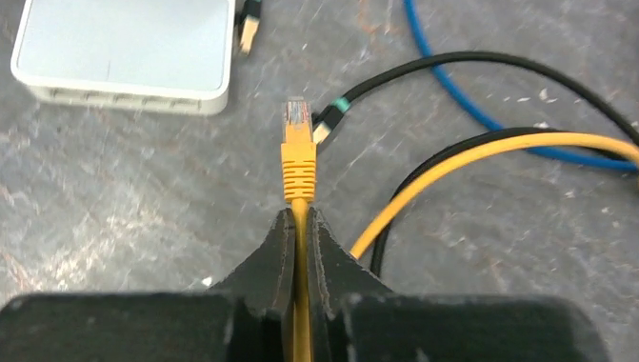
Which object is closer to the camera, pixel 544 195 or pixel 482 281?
pixel 482 281

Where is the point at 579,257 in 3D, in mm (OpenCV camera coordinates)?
(159, 47, 255)

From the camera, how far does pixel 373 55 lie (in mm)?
261

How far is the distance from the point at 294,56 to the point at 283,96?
2.8cm

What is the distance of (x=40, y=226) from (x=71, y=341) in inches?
7.88

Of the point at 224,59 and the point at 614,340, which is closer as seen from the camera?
the point at 224,59

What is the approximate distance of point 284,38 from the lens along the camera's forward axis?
25.0 centimetres

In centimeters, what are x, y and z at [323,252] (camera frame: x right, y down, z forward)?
(0.1, 1.7, 10.1)

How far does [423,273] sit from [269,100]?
13.1 centimetres

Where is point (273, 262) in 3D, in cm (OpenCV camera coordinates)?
(-1.1, 1.9, 9.4)

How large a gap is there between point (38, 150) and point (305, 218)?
157 mm

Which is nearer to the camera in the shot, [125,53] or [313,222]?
[313,222]

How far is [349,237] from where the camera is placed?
227 millimetres

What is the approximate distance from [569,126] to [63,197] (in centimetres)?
31.0

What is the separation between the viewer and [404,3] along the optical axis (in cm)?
27.7

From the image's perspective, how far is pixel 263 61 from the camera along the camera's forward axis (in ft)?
0.799

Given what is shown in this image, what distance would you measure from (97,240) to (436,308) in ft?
0.668

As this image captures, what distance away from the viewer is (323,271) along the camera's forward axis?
3.52 inches

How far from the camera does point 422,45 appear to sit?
26.4cm

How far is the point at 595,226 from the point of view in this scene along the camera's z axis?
26.4 cm

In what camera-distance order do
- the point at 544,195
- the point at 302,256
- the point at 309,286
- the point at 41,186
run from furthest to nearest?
the point at 544,195 → the point at 41,186 → the point at 302,256 → the point at 309,286

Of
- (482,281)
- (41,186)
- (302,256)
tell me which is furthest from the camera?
(482,281)

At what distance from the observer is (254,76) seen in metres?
0.239
